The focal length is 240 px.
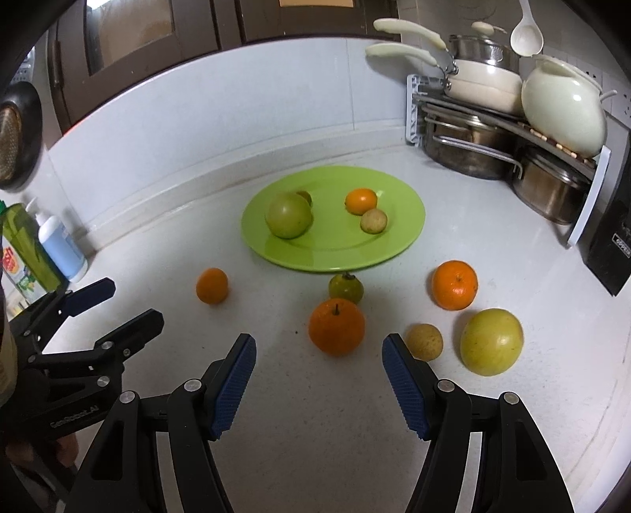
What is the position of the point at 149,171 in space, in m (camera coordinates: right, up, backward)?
(-0.298, 0.175, -0.322)

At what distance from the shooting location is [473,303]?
0.19m

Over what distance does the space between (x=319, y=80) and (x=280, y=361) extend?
1.439ft

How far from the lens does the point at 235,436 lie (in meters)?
0.14

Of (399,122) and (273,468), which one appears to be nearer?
(273,468)

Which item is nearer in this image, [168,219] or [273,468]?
[273,468]

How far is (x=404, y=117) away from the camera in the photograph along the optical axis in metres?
0.44

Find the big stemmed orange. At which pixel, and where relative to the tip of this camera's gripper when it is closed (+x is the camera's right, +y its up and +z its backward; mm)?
(336, 325), offset (11, 1, -27)

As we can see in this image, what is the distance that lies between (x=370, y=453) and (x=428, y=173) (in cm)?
40.9

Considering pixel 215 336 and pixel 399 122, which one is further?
pixel 399 122

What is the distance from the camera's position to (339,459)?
0.12m

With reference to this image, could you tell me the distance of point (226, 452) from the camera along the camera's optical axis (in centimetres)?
12.6

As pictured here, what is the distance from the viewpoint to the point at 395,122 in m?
0.44

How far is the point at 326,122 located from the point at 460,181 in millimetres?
267

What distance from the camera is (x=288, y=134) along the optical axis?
390 millimetres

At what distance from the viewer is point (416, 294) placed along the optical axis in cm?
20.3

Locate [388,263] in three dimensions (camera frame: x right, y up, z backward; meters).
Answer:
(0.068, 0.007, -0.233)

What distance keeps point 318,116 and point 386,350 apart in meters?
0.43
